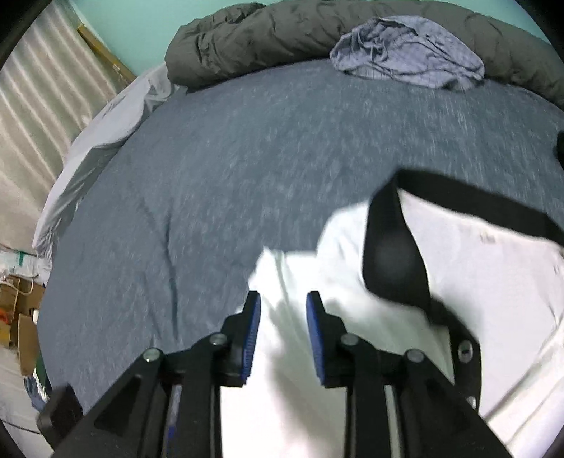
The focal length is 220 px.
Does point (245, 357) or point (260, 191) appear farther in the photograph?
point (260, 191)

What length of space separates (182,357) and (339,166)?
206mm

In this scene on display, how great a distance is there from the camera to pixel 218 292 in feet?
0.615

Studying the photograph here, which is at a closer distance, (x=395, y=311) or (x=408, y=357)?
(x=408, y=357)

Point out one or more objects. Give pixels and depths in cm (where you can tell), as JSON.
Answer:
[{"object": "crumpled grey-blue garment", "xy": [409, 50]}, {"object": "rolled dark grey duvet", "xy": [266, 35]}, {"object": "shirt", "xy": [463, 283], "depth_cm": 11.4}, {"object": "pale sheet", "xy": [101, 128]}]

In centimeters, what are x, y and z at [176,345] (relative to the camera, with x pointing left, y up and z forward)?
(10.2, -11.0, 17.3)

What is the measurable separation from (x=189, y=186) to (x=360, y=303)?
0.267 meters

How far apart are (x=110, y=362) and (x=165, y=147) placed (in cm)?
43.2

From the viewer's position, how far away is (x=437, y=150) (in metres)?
0.183

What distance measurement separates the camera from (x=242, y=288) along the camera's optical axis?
181 mm

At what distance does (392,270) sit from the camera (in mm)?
131

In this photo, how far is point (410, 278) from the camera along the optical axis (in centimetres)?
12.4

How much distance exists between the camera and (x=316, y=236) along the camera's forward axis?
0.182m

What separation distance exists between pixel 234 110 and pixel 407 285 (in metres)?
0.406

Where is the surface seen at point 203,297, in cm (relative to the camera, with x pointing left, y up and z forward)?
(7.4, -6.3, 19.1)

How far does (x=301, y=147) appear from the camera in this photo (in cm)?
24.7

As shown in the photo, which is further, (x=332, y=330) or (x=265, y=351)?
(x=265, y=351)

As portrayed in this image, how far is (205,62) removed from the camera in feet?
1.514
